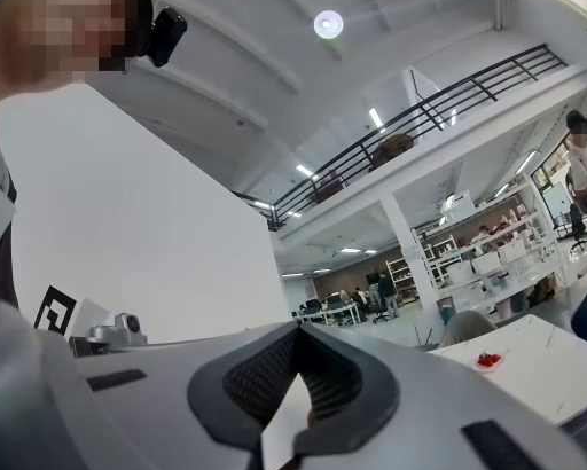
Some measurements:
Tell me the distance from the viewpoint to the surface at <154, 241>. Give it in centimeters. Maybe 80.0 centimeters.
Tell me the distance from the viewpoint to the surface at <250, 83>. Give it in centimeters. Maybe 308.1 centimeters.
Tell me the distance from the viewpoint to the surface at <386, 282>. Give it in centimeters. Maybe 471.2 centimeters.
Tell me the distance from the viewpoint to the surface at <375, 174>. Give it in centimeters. Maybe 252.4 centimeters.
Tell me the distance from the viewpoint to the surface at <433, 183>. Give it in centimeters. Maybe 280.8 centimeters.
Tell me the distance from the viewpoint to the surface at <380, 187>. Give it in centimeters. Maybe 254.0 centimeters.
